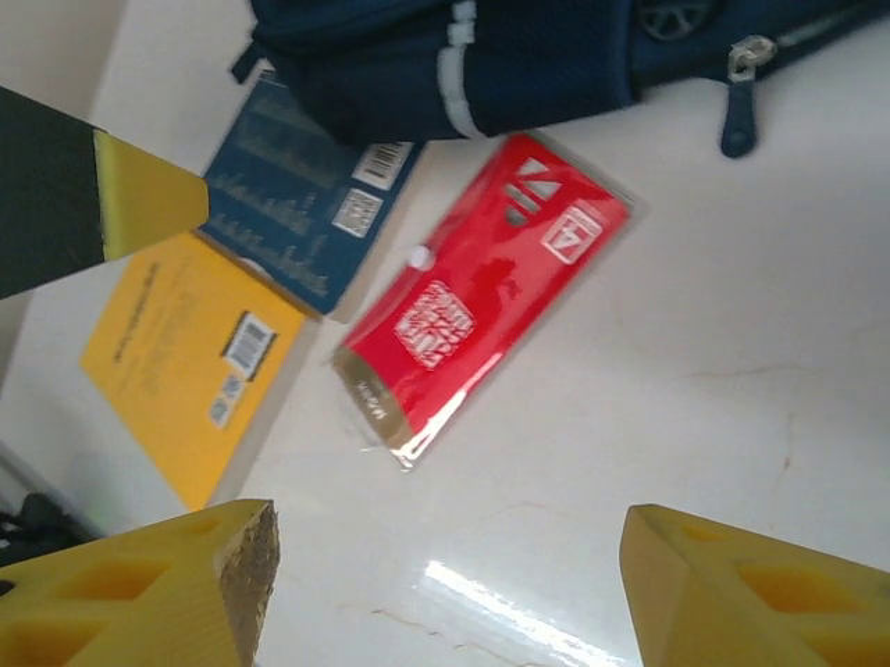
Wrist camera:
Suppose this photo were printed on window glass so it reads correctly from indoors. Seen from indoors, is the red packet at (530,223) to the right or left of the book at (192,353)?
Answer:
Right
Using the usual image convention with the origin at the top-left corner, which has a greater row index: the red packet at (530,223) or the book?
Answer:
The book
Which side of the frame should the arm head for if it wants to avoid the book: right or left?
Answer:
Right
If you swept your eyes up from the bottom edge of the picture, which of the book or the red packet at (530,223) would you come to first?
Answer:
The book
